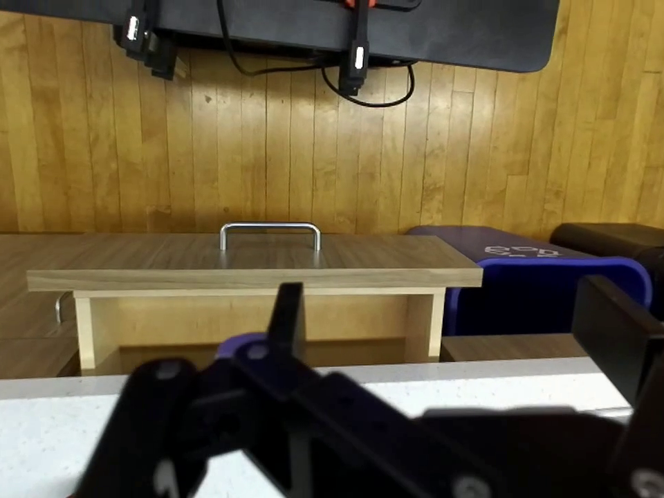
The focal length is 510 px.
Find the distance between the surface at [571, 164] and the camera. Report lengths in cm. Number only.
131
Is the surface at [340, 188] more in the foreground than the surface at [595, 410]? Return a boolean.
false
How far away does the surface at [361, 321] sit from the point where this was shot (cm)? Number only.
63
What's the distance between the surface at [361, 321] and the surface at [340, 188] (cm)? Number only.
67
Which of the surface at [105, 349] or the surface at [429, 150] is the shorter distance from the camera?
surface at [105, 349]
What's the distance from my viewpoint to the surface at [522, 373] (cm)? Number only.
50
